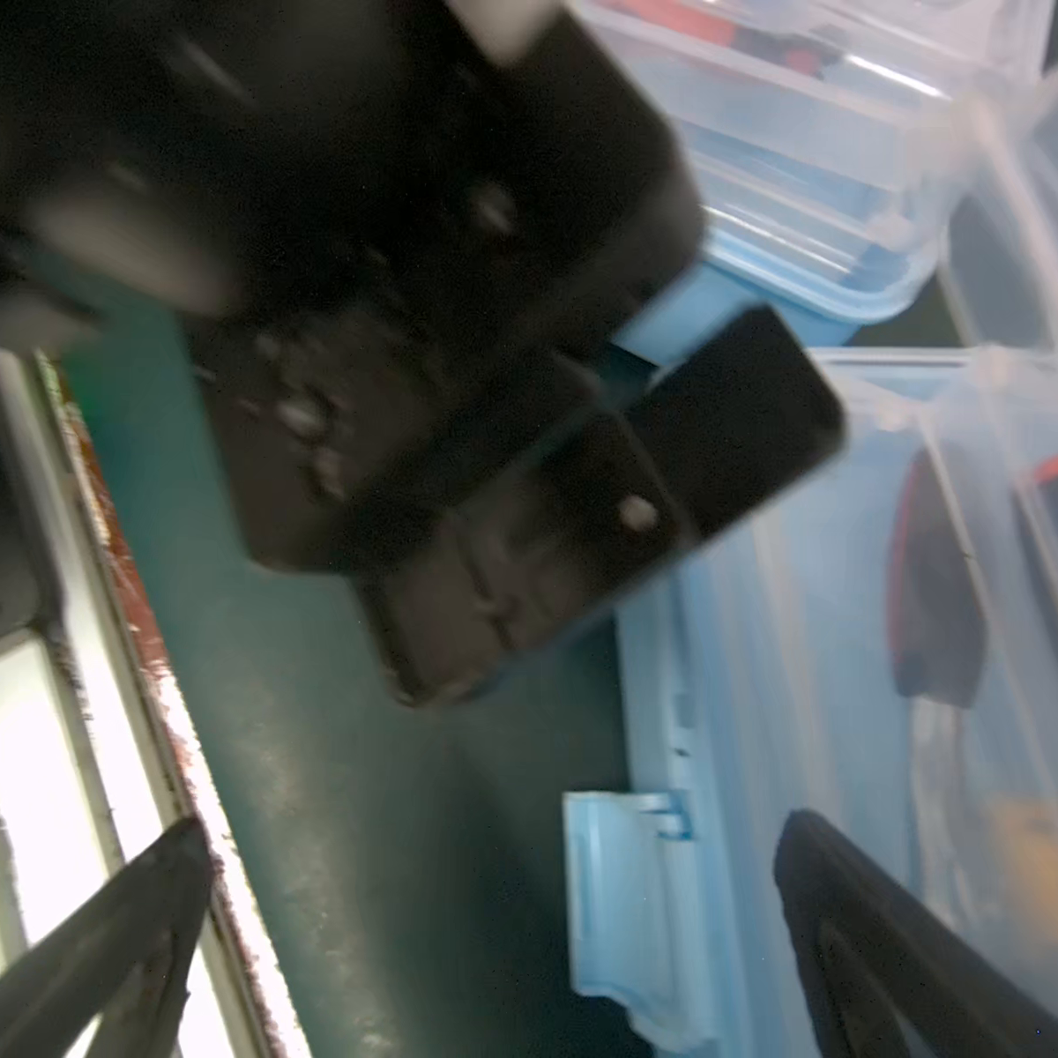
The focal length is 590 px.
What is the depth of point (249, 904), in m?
0.179
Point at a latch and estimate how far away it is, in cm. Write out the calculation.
Location: (621, 906)
Edges: (568, 926), (704, 917)
Apparent size = sqrt((704 - 568)^2 + (926 - 917)^2) = 136 px
Real size: about 4.1 cm
Distance = focal length * real size / apparent size = 590 * 4.1 / 136 = 17.8 cm
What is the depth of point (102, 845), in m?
0.181
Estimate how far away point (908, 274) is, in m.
0.195
